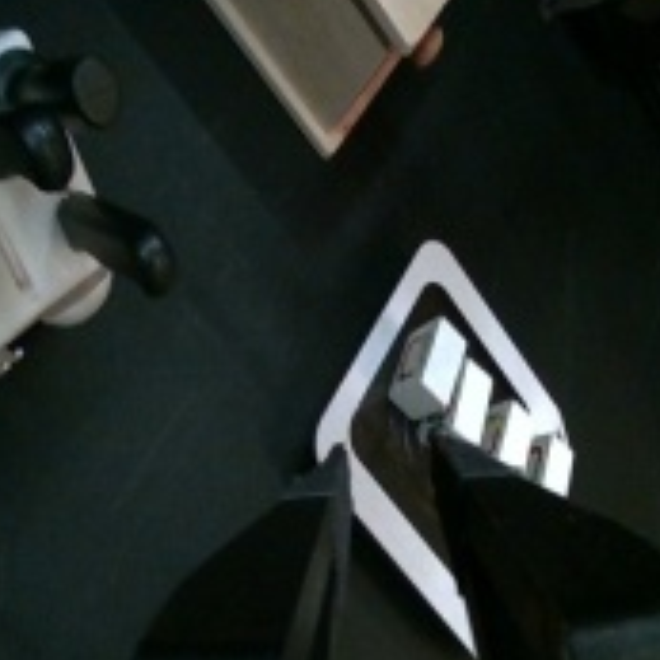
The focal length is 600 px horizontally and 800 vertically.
Which is nearer to the camera, would you say: the surface at <284, 368> or the surface at <536, 368>?
(A) the surface at <536, 368> (B) the surface at <284, 368>

(B) the surface at <284, 368>

Please determine how far apart the surface at <371, 623> and the surface at <131, 200> are.
(A) 51 inches (B) 29 inches (C) 16 inches (D) 9 inches

(D) 9 inches

Checking: how far is the surface at <368, 532> from my camera right now?
(A) 13 inches (B) 7 inches

(A) 13 inches

I'd like the distance from the camera to the surface at <196, 36>.
(A) 15 inches (B) 8 inches (C) 26 inches (D) 5 inches

(A) 15 inches

Distance from camera to the surface at <371, 623>: does it exceed 8 inches?
(A) No (B) Yes

(B) Yes

Work out how far the surface at <516, 265> is from the camera's viewpoint.
(A) 18 inches (B) 28 inches

(A) 18 inches

What's the range from the camera to the surface at <131, 200>?
(A) 40 inches (B) 13 inches (C) 23 inches (D) 70 inches

(B) 13 inches

Report the point-to-point distance between the surface at <516, 265> and the surface at <284, 368>.
(A) 15 inches (B) 8 inches (C) 4 inches (D) 28 inches

(B) 8 inches

